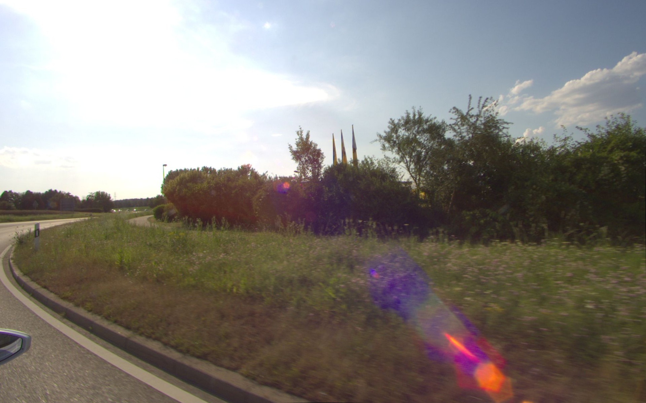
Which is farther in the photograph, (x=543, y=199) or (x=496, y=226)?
(x=496, y=226)

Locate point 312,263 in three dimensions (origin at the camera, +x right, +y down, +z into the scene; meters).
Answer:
(-0.19, 0.93, 5.74)

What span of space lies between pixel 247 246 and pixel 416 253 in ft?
14.9

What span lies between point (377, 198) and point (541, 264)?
309 inches

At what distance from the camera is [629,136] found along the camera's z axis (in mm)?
10864

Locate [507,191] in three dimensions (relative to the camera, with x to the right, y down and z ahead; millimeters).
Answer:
(7180, -609, 12913)

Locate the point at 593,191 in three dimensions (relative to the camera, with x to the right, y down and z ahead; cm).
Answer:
(917, -51, 1121)

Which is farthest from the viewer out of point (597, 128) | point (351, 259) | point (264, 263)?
point (597, 128)

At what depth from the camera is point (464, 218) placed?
12.4 metres

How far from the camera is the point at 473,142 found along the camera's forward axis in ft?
39.3

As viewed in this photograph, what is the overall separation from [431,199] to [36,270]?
508 inches

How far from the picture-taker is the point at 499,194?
1362cm

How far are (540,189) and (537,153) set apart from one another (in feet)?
14.2

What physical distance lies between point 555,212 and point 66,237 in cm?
1714

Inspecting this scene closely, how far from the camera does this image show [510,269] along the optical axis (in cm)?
463

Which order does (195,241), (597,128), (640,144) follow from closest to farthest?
(195,241) < (640,144) < (597,128)

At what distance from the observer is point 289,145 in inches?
661

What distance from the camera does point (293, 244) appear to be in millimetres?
7895

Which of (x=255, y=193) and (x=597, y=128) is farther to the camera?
(x=255, y=193)

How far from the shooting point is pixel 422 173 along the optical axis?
1555 centimetres

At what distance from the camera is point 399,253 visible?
605 centimetres

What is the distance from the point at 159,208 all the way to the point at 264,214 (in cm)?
2406

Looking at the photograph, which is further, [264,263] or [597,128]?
[597,128]
